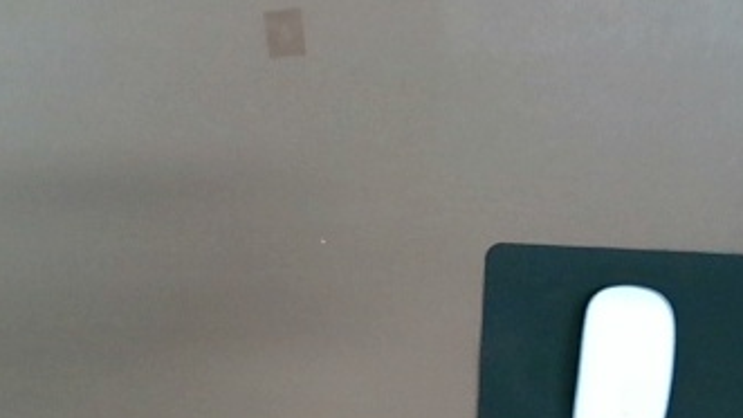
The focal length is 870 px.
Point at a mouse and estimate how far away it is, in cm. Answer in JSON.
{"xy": [627, 338], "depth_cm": 56.2}
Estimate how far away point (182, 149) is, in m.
0.566
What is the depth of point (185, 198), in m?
0.570
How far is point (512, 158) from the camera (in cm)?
56.4
